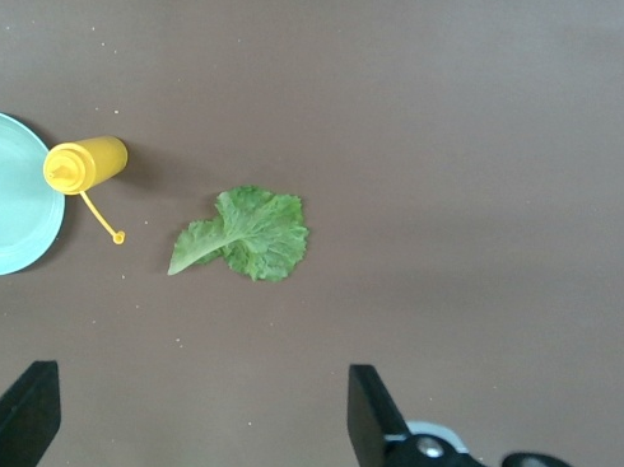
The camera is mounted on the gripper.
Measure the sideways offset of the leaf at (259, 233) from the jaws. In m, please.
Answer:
0.035 metres to the right.
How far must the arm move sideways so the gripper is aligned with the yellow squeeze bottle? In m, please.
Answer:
0.133 metres to the left.
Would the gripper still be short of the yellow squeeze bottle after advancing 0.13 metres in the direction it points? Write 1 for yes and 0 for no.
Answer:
1
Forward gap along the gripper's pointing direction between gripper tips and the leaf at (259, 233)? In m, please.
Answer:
0.418 metres.
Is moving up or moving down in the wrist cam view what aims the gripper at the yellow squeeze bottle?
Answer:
Up.
